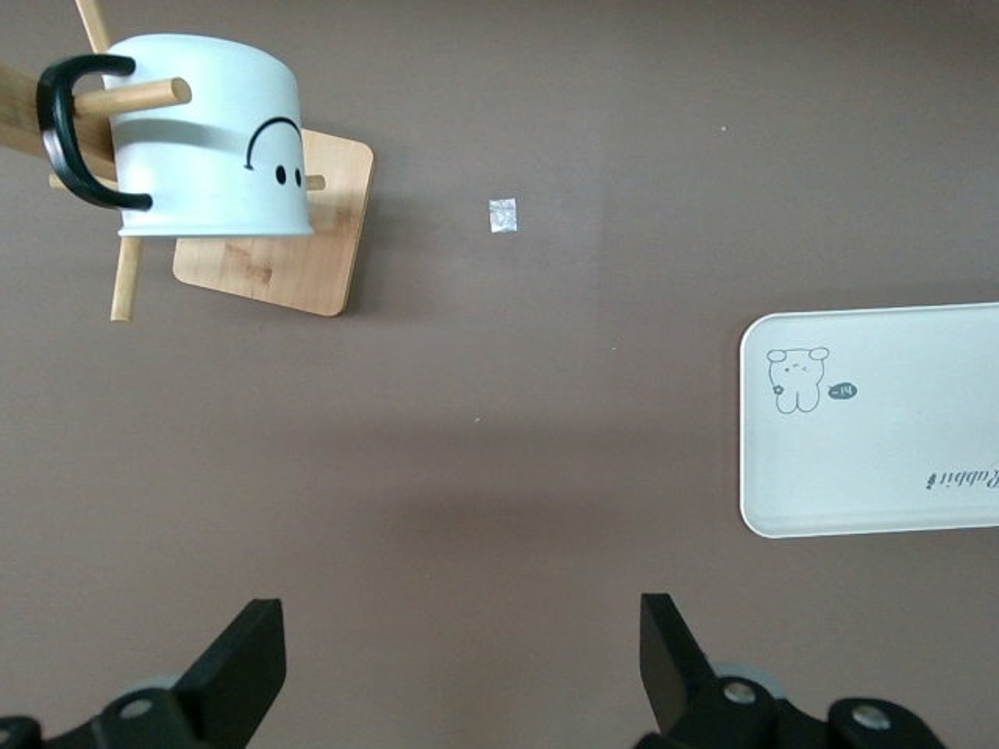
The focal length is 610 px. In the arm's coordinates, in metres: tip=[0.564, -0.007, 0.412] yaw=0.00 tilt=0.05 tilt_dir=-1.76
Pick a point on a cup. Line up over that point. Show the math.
Cup: at (209, 164)
Where the gripper would land: (498, 384)
Offset right in the image ≈ -0.115 m
Offset up in the image ≈ 0.142 m
Image right, in the arm's axes = (cos(yaw), sin(yaw)) = (cos(0.00), sin(0.00)) = (1.000, 0.000)
Image up, in the arm's axes = (-sin(yaw), cos(yaw)) = (0.000, 1.000)
Move = offset right * image right + offset up * image up = -0.115 * (1.000, 0.000) + 0.142 * (0.000, 1.000) = (-0.115, 0.142) m
Goal = tip + move = (0.564, -0.007) + (-0.115, 0.142) = (0.449, 0.135) m
Distance to move = sqrt((-0.115)^2 + 0.142^2) = 0.183 m
Lined up to begin with (within 0.02 m)? 0.183 >= 0.02, so no
